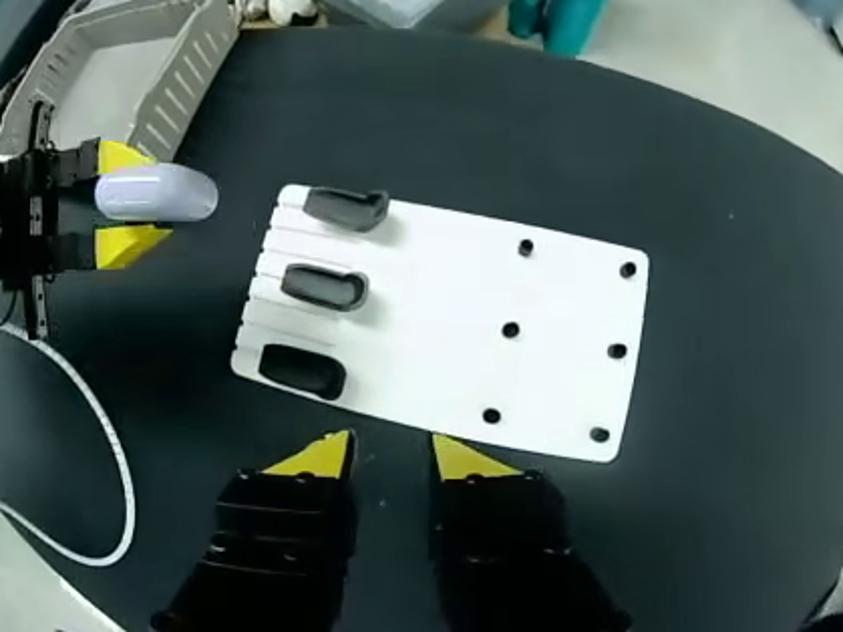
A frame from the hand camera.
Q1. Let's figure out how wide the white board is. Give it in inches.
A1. 6.2 inches.

